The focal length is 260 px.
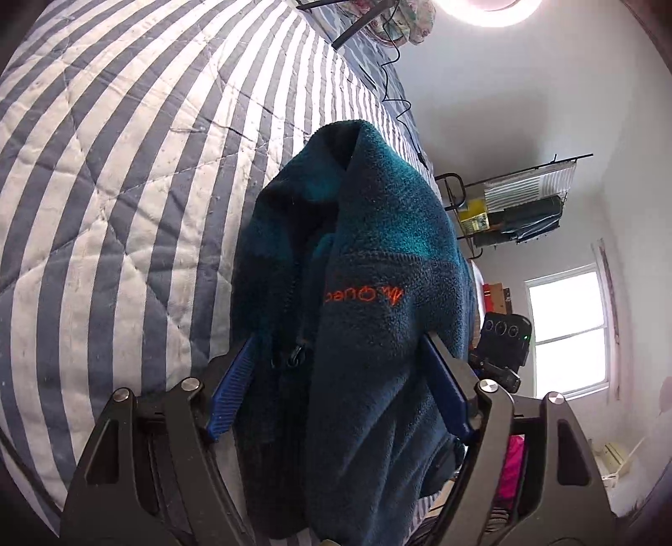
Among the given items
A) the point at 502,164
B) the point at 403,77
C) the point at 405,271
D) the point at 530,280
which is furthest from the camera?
the point at 530,280

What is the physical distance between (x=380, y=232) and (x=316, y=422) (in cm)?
8.0

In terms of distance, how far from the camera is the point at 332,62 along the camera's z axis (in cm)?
30.1

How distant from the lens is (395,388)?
0.10 meters

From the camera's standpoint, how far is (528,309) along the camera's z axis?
3.04 meters

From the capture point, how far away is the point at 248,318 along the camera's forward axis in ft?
0.38

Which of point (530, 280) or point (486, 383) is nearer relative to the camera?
point (486, 383)

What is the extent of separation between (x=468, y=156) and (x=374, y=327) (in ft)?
8.25

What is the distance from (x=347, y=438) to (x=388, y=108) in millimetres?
666

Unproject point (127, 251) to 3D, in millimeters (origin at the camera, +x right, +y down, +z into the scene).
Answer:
(-82, -5, 76)

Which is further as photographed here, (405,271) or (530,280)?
(530,280)

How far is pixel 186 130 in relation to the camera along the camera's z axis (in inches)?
4.12

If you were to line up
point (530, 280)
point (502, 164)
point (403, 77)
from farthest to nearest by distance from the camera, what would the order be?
point (530, 280), point (502, 164), point (403, 77)

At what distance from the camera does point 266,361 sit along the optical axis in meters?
0.11

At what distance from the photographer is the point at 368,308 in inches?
3.66

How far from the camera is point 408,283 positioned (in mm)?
101

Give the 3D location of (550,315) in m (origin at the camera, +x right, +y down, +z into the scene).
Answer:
(3.332, 0.776, 2.830)

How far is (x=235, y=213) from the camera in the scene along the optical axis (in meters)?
0.13

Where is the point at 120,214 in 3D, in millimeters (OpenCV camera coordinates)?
(-86, -20, 74)

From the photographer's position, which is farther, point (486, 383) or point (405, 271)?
point (405, 271)

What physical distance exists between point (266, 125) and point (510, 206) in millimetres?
2844

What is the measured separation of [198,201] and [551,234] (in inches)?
168.24

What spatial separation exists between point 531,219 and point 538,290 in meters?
1.72
